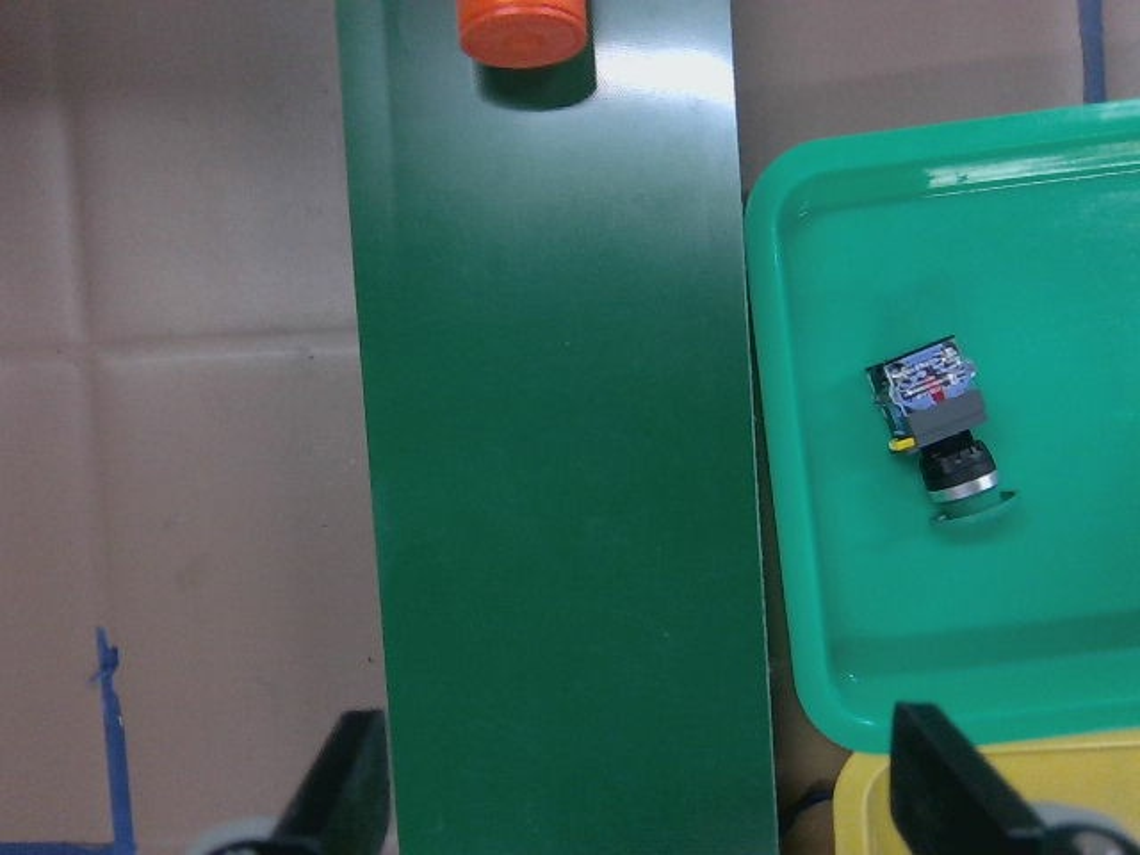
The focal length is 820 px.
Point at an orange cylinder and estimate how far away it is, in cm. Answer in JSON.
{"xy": [504, 34], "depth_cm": 28.4}
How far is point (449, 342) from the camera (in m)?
0.311
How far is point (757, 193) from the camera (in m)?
0.345
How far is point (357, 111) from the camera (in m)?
0.308
